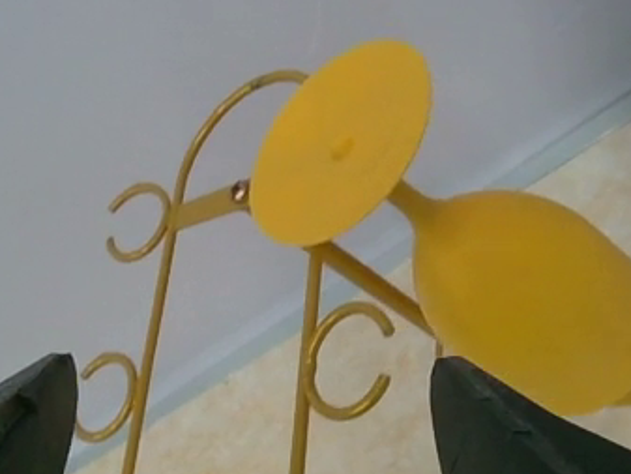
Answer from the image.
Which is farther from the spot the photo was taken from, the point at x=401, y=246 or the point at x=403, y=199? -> point at x=401, y=246
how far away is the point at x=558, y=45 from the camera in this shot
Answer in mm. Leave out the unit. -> 558
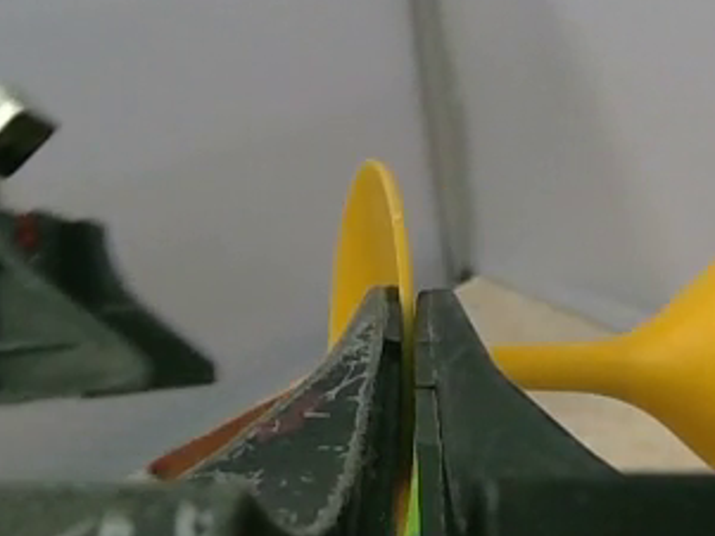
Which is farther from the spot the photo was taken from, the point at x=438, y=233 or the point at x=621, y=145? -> point at x=438, y=233
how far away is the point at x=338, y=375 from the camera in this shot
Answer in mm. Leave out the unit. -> 101
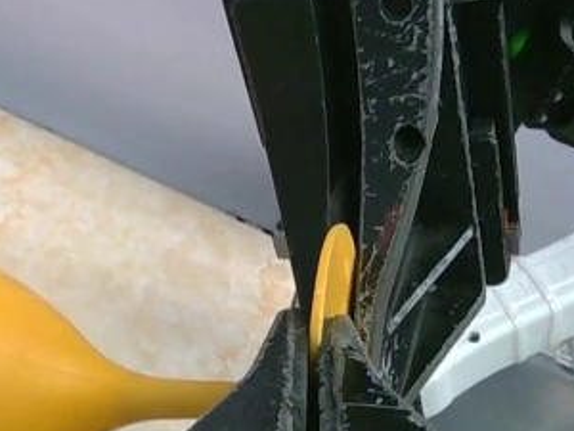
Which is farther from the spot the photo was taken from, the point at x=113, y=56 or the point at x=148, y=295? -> point at x=113, y=56
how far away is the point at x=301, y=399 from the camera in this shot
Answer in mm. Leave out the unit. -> 102
